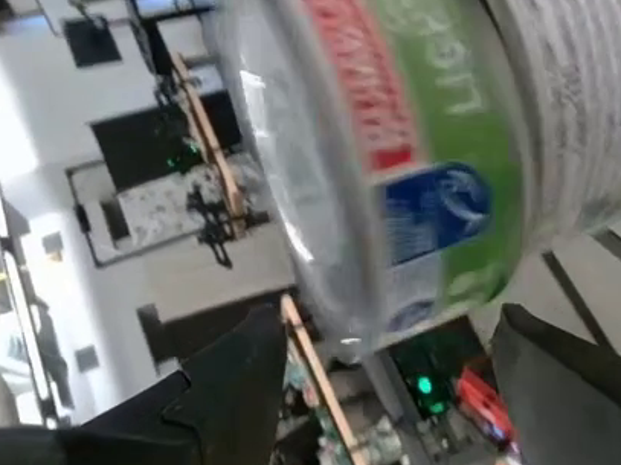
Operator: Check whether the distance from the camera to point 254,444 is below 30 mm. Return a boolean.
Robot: False
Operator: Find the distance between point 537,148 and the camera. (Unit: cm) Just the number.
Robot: 8
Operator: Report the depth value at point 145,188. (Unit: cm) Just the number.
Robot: 377
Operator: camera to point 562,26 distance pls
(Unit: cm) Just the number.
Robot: 8
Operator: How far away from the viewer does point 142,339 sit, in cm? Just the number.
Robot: 398
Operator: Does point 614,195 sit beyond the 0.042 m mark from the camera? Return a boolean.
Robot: True
